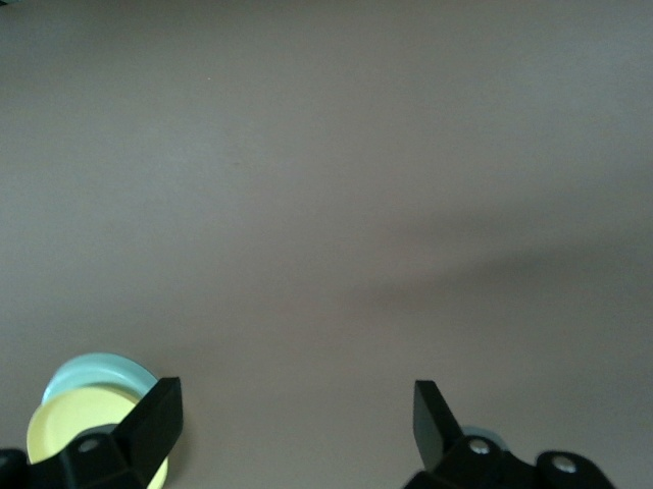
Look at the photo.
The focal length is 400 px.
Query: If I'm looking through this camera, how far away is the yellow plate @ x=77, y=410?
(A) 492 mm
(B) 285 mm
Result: (A)
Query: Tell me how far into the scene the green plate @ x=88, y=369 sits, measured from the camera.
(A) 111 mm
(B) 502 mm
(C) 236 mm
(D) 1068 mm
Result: (B)
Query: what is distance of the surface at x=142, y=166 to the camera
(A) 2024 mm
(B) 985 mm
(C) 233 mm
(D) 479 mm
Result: (D)
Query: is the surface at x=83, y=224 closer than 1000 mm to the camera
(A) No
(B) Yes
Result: (B)
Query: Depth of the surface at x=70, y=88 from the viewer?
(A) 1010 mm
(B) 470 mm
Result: (B)
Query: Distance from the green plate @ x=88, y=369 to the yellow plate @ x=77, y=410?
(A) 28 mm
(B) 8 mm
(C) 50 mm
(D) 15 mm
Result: (C)
